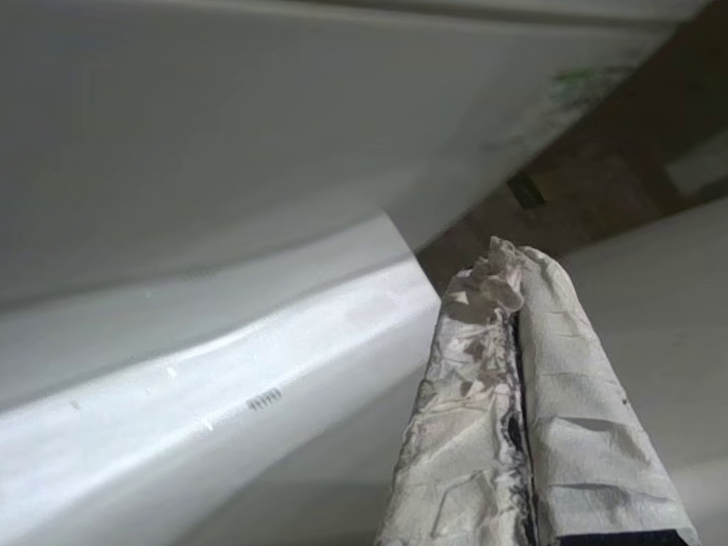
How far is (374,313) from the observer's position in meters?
0.502

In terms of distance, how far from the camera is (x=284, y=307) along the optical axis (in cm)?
45.7

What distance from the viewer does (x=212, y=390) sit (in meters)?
0.424

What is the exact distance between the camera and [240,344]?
1.447 feet

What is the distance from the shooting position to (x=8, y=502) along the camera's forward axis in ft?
1.161

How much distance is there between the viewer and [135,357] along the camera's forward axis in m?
0.390

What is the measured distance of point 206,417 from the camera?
0.417 m

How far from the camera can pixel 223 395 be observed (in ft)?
1.401

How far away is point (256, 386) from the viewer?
44.0 centimetres
